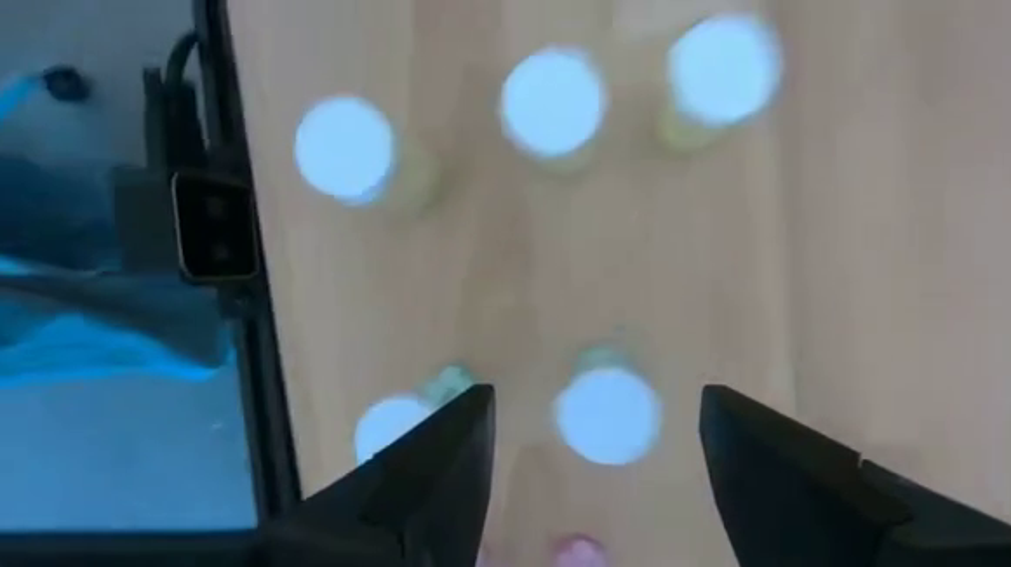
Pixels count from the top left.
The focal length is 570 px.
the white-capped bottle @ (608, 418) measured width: 2.8 centimeters
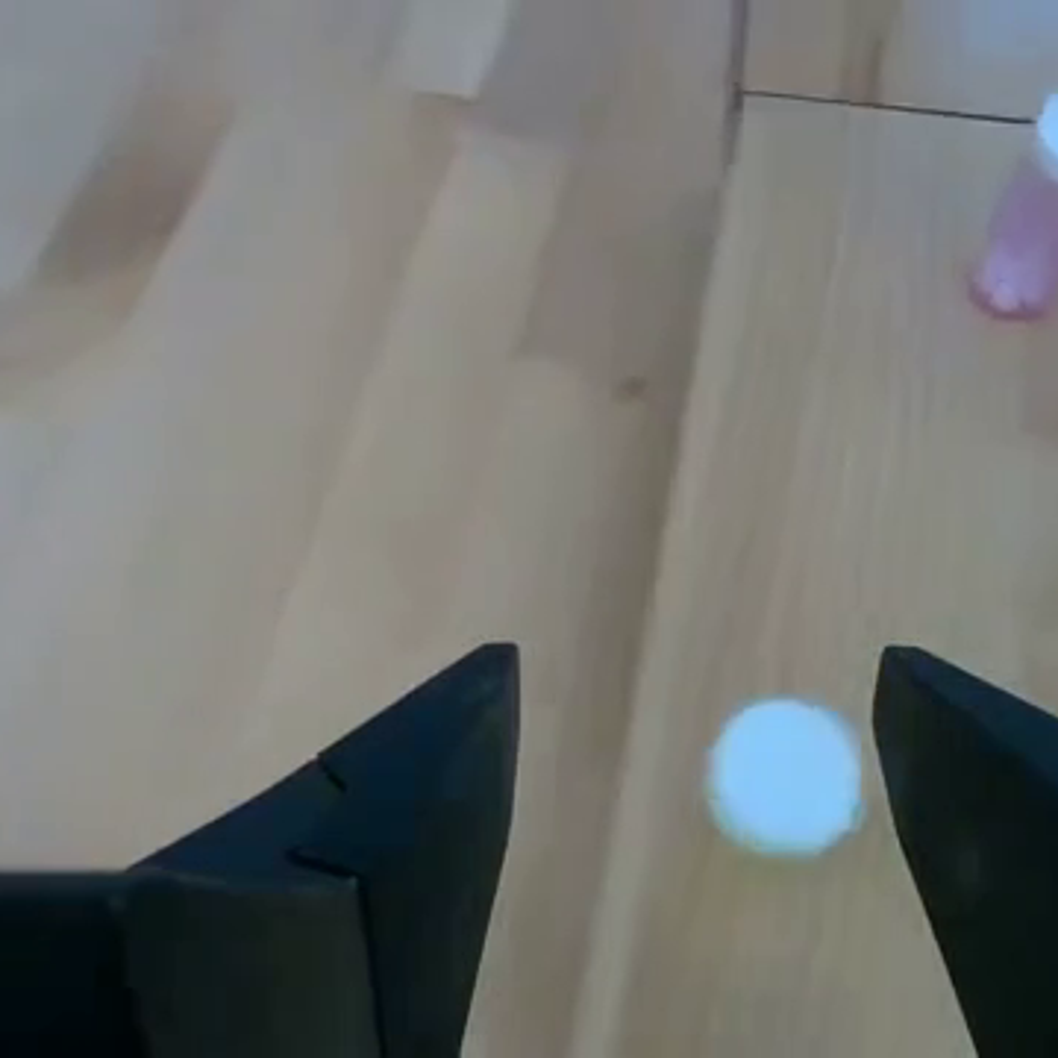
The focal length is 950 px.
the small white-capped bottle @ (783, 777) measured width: 2.7 centimeters
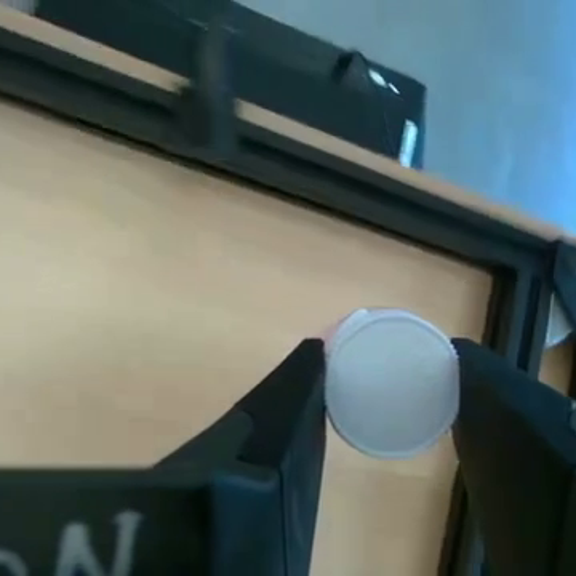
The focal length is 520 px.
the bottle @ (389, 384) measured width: 2.5 centimeters
